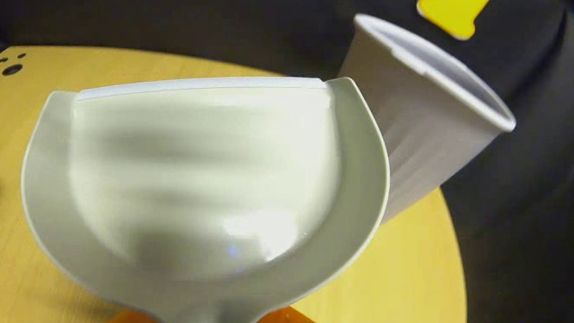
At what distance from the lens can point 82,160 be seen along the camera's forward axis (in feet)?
0.42

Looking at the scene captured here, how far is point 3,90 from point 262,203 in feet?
1.69

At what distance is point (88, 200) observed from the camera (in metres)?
0.12

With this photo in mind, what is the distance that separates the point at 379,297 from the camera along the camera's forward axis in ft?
0.91

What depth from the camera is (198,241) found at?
0.13 metres

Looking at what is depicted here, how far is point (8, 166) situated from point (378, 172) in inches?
15.55

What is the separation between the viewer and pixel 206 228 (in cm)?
13.7

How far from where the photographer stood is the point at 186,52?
1.436 ft

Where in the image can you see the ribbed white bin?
(420, 112)

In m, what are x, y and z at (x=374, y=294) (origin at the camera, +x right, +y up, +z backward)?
(0.113, -0.168, -0.277)

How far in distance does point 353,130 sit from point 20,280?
325 mm

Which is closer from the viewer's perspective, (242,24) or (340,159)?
(340,159)

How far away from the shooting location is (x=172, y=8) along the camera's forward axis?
1.145 feet

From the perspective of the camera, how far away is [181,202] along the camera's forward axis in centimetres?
13.9

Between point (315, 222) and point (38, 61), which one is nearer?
point (315, 222)

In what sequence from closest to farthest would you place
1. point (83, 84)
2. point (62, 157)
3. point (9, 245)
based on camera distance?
point (62, 157) < point (9, 245) < point (83, 84)

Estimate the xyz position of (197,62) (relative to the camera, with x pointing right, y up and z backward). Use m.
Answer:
(-0.152, 0.206, -0.451)

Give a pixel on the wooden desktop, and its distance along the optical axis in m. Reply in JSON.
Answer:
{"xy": [1, 284], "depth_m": 0.129}

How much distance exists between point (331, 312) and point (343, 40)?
44.7 cm
